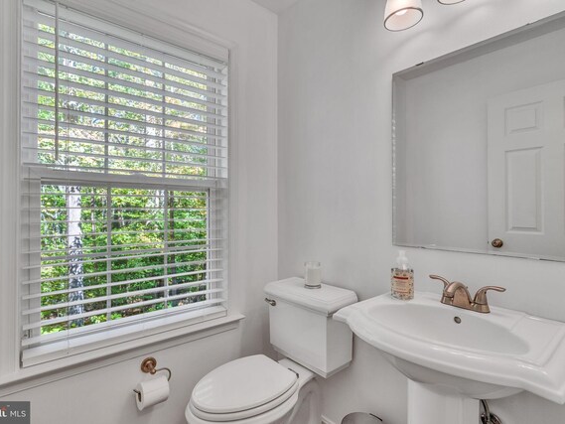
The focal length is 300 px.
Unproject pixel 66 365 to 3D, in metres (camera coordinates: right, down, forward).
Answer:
(-0.85, 0.60, 1.15)

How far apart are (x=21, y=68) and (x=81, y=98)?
202mm

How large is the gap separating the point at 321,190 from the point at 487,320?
0.93 metres

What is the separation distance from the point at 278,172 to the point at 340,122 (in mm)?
536

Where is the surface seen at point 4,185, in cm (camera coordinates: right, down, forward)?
(-101, -10, 106)

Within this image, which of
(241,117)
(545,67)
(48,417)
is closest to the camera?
(545,67)

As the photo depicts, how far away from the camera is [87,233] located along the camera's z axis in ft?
4.16

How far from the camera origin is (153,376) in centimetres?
138

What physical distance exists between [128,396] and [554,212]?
178cm

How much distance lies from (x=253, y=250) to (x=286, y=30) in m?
1.38

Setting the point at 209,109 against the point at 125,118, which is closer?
the point at 125,118

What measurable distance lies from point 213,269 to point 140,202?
534 millimetres

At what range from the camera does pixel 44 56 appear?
1.17 m

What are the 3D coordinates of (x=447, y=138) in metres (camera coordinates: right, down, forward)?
(0.65, -0.29, 1.18)

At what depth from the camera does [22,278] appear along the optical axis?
3.66ft

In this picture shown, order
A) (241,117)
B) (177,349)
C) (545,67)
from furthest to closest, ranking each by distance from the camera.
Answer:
(241,117) → (177,349) → (545,67)

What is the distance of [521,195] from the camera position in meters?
1.00

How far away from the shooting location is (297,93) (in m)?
1.76

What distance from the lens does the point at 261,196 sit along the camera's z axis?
184 cm

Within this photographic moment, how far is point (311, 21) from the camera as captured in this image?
1680 mm

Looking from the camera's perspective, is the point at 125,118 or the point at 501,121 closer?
the point at 501,121

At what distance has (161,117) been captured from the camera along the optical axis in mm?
1439
